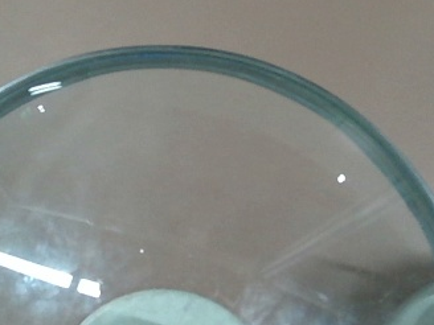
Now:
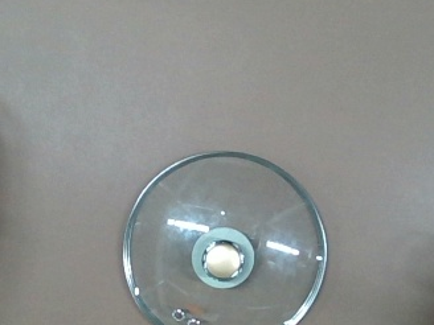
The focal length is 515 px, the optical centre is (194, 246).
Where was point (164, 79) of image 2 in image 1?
[25, 65]
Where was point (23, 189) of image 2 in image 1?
out of view
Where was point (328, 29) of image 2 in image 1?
[210, 18]
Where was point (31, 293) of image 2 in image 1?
out of view
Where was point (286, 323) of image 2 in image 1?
out of view
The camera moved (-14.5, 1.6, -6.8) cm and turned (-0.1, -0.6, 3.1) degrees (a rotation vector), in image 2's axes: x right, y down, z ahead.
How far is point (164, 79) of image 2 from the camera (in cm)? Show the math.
Same point in image 1: (25, 65)
Lens distortion: small
With the camera's turn undone = (25, 65) rotated by (0.1, 0.6, -3.1) degrees = (21, 74)
Disparity in x = 21 − 164 = -143 px
Pixels from centre = 21 − 194 = -173 px
Depth = (focal length × move right − pixels from centre × move ahead) / disparity = (515 × (-14.5) − (-173) × (-6.8)) / (-143) = (-7467.5 − 1176.4) / (-143) = -8643.9 / (-143) = 60.4 cm
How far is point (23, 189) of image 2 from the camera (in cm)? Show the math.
Same point in image 1: out of view, so can't triangulate
Depth ≈ 61.8 cm
